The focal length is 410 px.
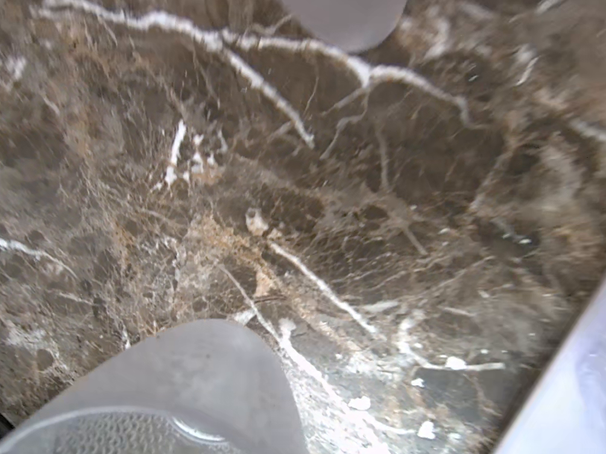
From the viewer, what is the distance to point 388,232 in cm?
22.9

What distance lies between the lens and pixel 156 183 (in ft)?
0.906

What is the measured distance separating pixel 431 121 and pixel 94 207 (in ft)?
0.755

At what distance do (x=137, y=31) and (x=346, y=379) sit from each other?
25.2 centimetres

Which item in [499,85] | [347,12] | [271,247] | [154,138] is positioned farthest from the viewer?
[154,138]

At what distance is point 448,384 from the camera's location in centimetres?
21.5

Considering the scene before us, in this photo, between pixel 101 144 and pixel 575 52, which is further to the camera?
pixel 101 144

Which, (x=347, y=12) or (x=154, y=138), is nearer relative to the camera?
(x=347, y=12)

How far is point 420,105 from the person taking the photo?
8.92 inches

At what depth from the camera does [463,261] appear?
216 mm

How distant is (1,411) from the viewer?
1.032ft

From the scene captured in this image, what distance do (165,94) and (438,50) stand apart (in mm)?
171

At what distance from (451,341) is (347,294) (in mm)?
62

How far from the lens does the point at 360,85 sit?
0.778 ft

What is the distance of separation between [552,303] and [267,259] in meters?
0.157

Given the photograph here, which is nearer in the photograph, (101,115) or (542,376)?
(542,376)

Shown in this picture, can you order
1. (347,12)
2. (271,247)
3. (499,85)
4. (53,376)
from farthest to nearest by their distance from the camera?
1. (53,376)
2. (271,247)
3. (499,85)
4. (347,12)

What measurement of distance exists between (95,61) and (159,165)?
0.087 metres

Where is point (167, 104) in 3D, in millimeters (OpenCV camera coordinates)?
(-88, -74, 275)

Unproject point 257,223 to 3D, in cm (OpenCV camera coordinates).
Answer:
(-2.8, -0.1, 25.3)

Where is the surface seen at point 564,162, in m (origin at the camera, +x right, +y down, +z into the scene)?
(0.130, -0.029, 0.204)

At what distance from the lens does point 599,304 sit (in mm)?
191

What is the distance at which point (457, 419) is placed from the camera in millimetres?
212
